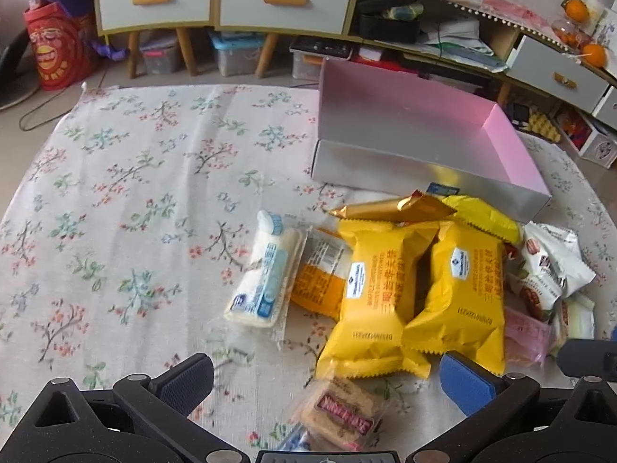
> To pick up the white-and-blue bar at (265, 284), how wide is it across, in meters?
I'd put it at 0.032 m.
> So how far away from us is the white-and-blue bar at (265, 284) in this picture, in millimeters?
About 227 mm from the camera.
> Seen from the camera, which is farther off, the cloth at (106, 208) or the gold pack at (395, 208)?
Probably the cloth.
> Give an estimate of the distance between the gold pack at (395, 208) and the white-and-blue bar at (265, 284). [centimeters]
Looks like 10.0 cm.
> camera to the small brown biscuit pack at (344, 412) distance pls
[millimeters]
Its depth is about 196 mm.
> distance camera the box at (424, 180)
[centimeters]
It's about 31.2 cm away.
